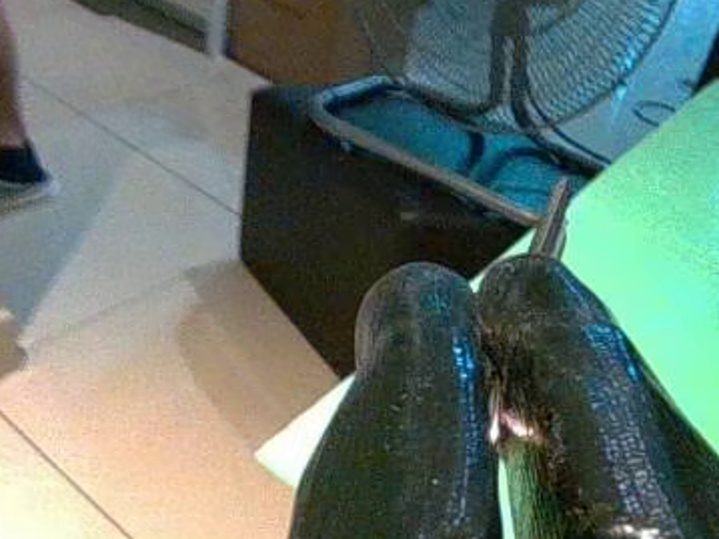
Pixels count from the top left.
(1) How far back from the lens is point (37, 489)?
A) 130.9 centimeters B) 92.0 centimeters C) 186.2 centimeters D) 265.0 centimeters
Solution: B) 92.0 centimeters
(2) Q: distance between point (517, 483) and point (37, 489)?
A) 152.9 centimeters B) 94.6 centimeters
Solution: B) 94.6 centimeters
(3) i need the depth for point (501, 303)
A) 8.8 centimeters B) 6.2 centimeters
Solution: A) 8.8 centimeters
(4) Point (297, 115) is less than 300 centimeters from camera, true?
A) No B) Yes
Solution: B) Yes
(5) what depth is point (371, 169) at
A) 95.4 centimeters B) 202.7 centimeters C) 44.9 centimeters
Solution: A) 95.4 centimeters
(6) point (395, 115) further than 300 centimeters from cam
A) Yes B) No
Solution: B) No
